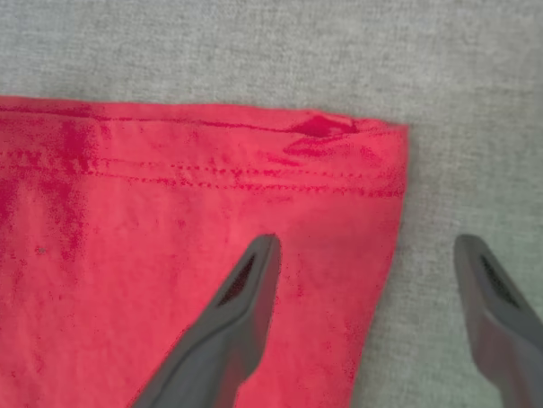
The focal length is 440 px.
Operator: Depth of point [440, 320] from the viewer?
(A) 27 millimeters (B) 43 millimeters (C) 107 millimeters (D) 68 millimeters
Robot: C
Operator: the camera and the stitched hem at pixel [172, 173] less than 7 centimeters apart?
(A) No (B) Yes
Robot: A
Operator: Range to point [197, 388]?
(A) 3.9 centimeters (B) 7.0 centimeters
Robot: B
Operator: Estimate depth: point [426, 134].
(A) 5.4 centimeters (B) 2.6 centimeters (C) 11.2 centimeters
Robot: C
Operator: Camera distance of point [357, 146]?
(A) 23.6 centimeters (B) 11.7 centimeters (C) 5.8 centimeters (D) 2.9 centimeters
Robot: B
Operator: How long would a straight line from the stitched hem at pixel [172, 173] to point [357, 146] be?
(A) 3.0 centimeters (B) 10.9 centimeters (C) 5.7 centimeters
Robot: C
